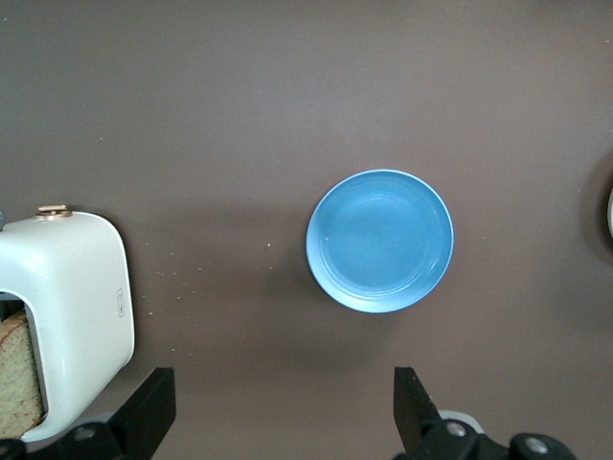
In a per-half count of items, which half's total, right or left, does the bread slice at <20, 390> not add to?
Right
If someone crossed the bread slice at <20, 390> over to the gripper's opposite side, would it move left or right as seen by the camera?
Right
